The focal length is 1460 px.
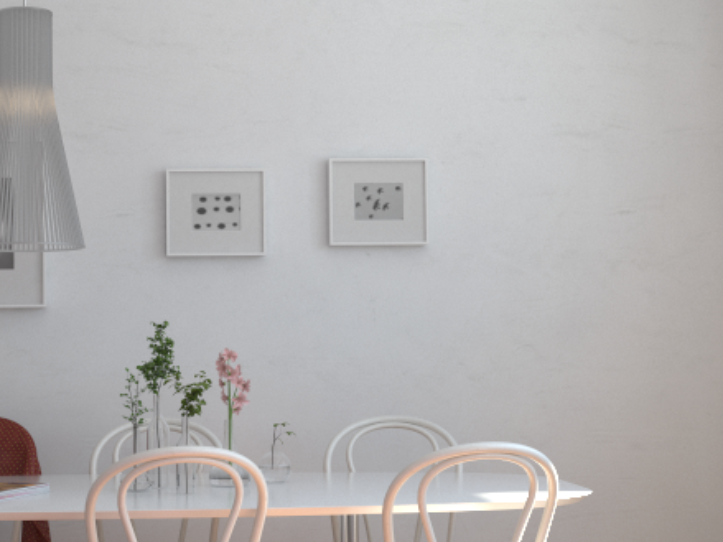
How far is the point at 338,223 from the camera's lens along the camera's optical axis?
15.1 ft

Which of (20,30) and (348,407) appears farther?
(348,407)

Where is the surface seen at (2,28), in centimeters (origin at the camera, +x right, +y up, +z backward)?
(-88, 59, -351)

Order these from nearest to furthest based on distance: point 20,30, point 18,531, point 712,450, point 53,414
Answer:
point 20,30 < point 18,531 < point 53,414 < point 712,450

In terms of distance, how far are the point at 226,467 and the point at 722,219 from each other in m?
2.35

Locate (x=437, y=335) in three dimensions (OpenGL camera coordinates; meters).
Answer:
(0.24, -0.20, -4.66)

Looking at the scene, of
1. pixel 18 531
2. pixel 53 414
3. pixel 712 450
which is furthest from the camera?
pixel 712 450

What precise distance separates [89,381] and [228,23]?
1.21 metres

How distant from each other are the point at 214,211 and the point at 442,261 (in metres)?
0.74

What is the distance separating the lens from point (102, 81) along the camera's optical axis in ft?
15.0

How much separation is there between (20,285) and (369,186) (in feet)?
3.71

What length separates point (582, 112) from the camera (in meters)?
4.77

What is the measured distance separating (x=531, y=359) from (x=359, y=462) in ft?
2.08

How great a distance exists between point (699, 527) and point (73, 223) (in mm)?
2352

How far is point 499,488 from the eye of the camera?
3.60 metres

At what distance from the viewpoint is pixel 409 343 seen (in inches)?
183

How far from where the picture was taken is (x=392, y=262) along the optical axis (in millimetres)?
4655

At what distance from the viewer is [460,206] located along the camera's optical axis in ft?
15.4

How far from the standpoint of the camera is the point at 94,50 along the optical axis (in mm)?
4559

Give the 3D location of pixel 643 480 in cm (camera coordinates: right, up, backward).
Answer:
(89, -66, -473)

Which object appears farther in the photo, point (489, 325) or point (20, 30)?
point (489, 325)

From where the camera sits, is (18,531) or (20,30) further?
(18,531)

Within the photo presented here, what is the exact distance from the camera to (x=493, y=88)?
473 cm
